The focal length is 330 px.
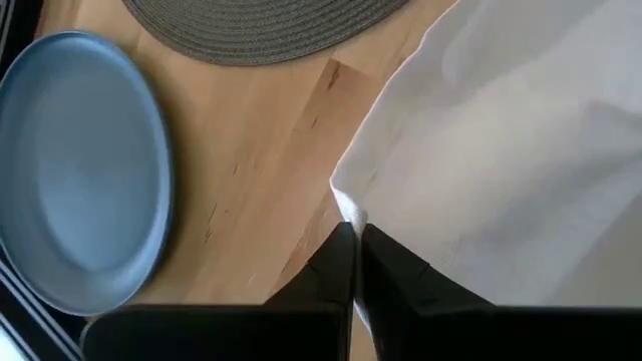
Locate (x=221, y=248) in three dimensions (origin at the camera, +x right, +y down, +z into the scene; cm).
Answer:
(-8.7, 5.5, 27.5)

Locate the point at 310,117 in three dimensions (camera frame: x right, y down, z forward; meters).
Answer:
(-0.010, -0.048, 0.238)

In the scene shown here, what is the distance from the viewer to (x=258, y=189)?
25.8cm

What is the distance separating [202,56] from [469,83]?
20.8cm

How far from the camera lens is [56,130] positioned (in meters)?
0.34

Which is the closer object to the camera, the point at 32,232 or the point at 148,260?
the point at 148,260

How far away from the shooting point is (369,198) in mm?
220

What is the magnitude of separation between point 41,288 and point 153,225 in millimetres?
178

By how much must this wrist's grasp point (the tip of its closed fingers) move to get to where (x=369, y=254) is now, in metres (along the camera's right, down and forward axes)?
(0.002, -0.001, -0.026)

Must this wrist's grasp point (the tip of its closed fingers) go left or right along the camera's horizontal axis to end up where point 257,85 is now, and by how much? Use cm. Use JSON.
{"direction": "left", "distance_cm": 6.1}

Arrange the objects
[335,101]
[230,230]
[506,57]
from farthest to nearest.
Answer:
[230,230], [335,101], [506,57]

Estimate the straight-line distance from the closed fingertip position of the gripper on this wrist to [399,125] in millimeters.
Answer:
121

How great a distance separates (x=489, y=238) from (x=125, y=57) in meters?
0.32

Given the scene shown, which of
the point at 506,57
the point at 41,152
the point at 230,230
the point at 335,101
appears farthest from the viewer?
the point at 41,152

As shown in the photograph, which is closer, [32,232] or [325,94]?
[325,94]

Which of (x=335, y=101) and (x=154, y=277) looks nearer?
(x=335, y=101)

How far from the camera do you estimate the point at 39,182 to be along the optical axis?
0.35m

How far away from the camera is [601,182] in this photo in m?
0.17

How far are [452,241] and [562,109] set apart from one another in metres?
0.09

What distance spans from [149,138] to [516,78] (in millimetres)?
288

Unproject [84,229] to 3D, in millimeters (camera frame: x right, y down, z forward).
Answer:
(-247, 47, 333)

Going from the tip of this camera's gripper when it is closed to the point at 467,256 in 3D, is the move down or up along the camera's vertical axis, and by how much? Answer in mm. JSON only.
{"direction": "down", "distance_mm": 25}

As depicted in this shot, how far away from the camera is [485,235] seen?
193mm

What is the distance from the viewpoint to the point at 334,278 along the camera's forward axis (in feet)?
0.22

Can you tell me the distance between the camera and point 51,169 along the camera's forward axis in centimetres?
34.6

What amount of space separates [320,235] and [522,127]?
14.6cm

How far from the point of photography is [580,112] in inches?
6.76
